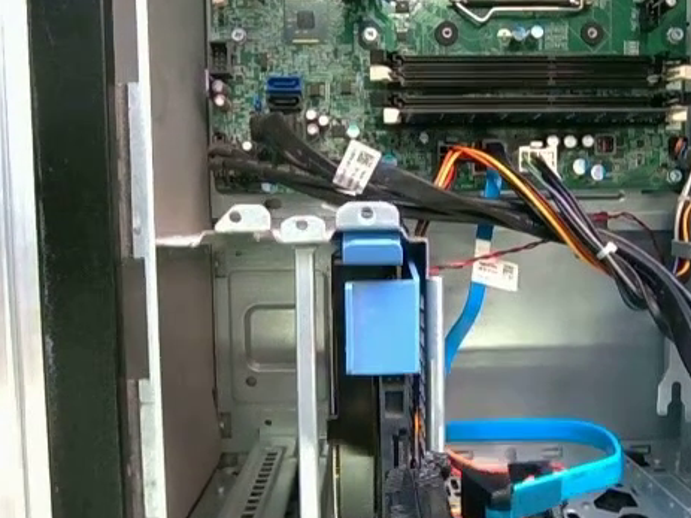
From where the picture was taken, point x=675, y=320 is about 22.2 centimeters away.
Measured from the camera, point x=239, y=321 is 32.1 centimeters away.
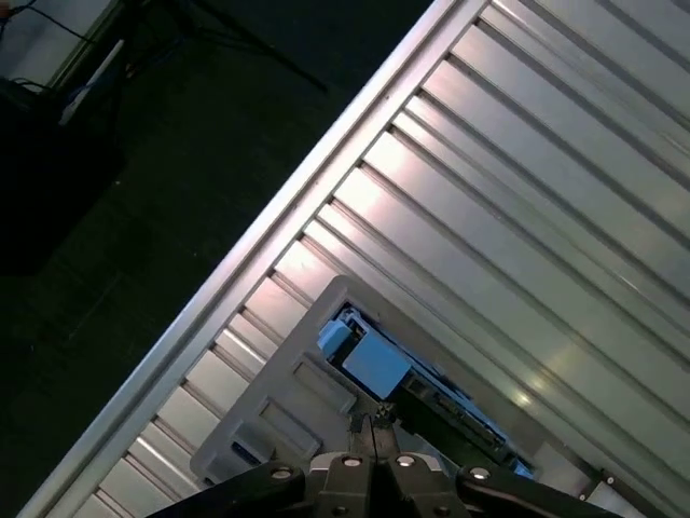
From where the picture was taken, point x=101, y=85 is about 119.0 centimeters away.
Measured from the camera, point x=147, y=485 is 35.6 centimeters away.
